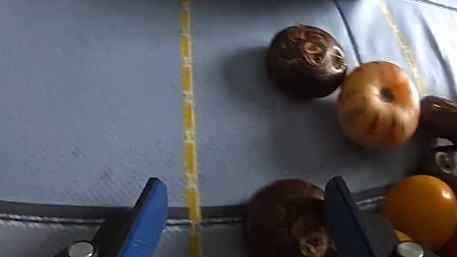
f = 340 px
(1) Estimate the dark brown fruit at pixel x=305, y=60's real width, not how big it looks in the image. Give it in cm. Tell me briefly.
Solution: Around 4.2 cm across.
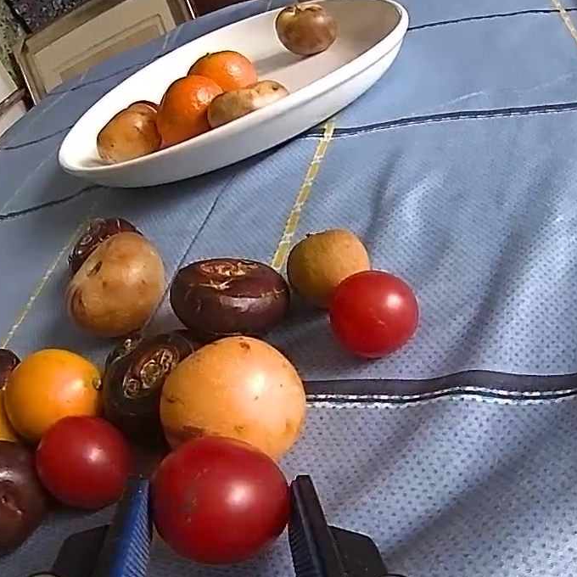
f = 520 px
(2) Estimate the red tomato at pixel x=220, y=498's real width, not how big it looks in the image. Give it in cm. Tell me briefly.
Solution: Around 3.1 cm across.
